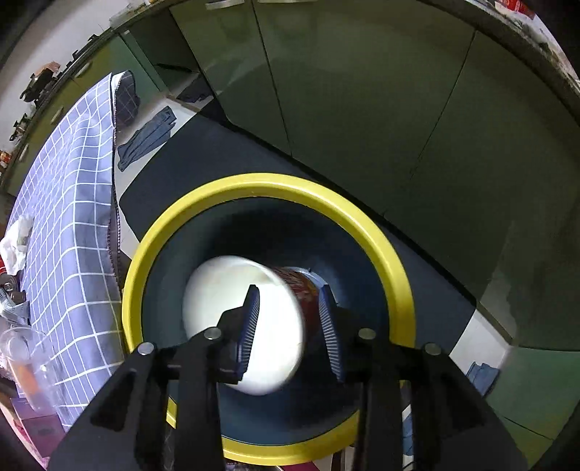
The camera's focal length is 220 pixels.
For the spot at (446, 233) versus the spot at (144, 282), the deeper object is the spot at (446, 233).
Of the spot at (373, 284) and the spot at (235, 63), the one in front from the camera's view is the spot at (373, 284).
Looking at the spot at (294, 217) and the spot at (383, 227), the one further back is the spot at (383, 227).
